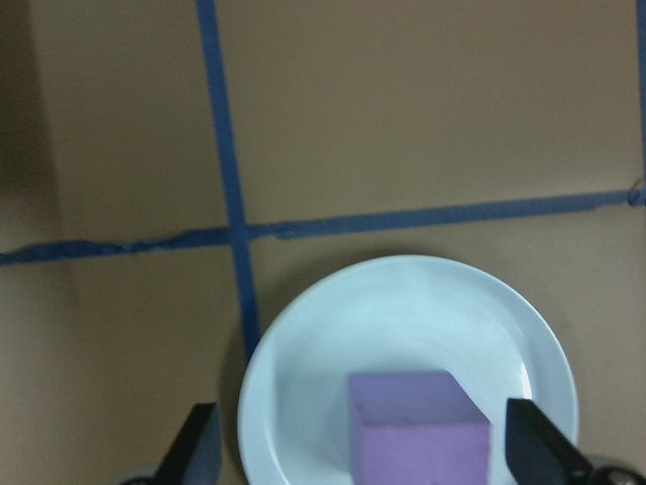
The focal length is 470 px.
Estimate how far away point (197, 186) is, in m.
0.269
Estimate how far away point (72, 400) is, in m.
0.276
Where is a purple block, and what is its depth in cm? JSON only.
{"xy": [420, 435], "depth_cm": 21.3}
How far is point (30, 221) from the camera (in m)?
0.265
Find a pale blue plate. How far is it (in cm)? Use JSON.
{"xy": [404, 323], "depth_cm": 27.2}
